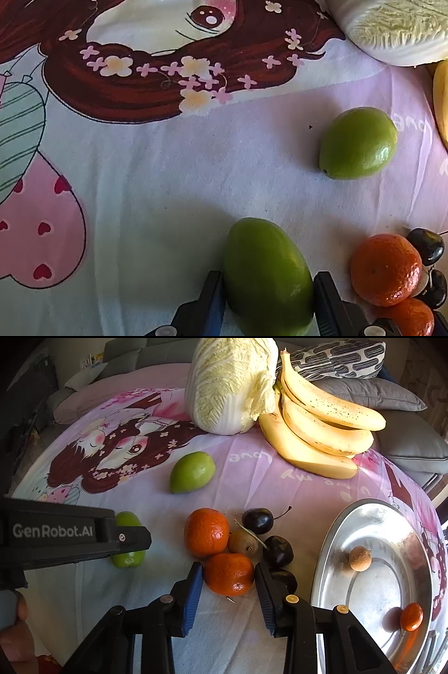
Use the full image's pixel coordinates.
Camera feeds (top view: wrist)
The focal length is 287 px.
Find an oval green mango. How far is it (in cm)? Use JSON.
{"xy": [268, 281], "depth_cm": 10.6}
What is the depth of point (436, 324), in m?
0.146
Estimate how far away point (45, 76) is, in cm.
10.4
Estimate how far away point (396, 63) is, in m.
0.190
